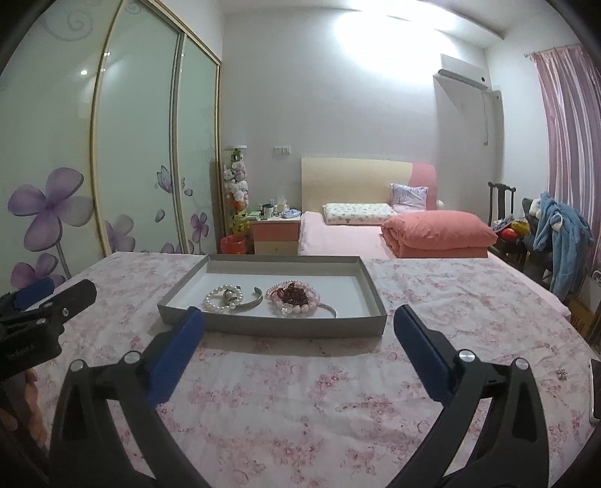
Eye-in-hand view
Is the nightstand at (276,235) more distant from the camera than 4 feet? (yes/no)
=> yes
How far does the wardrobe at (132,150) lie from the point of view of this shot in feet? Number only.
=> 3.2
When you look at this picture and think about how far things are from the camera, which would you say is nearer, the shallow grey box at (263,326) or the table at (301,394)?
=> table
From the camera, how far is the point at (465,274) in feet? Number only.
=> 1.4
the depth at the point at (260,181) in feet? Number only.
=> 7.6
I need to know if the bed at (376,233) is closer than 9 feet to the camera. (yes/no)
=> yes
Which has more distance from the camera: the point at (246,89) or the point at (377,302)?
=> point at (246,89)
